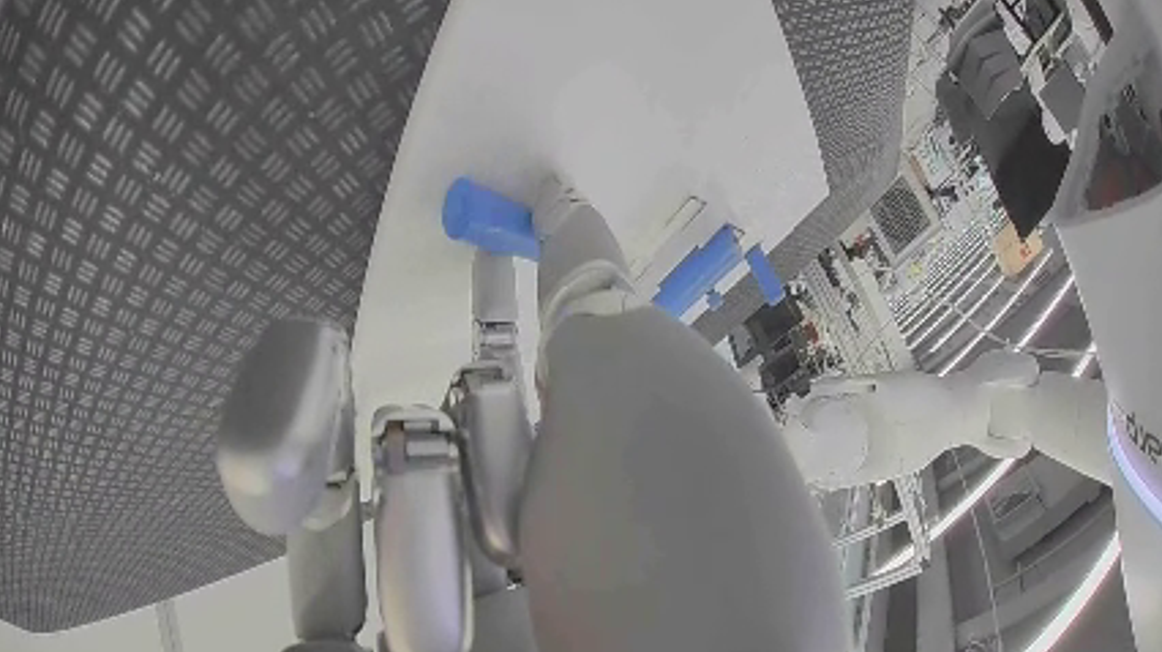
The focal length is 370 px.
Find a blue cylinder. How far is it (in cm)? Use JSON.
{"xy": [470, 214], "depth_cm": 9.8}
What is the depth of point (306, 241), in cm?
9.0
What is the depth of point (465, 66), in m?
0.07
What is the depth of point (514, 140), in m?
0.10
